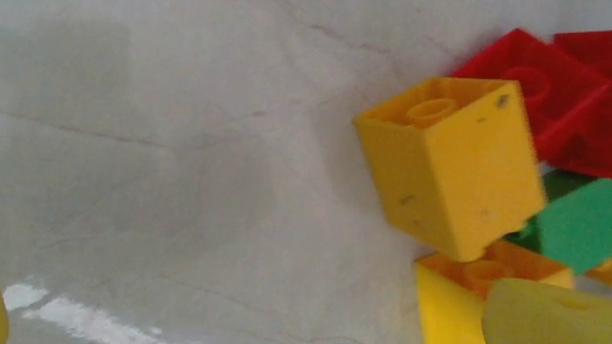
Operator: Suppose the yellow lego at <448, 145> stays put and the green brick at <576, 230> gets nudged toward it. Seen from the camera, does the green brick at <576, 230> slide left or right?
Robot: left
Operator: A person stands opposite the camera, facing it. Is 'reach right from the yellow lego at <448, 145>' the right advice for getting the green brick at <576, 230>?
Robot: no
Operator: Scanning upward from the bottom edge of the image, which of the yellow lego at <448, 145> or the green brick at <576, 230> do you hit last?
Robot: the yellow lego
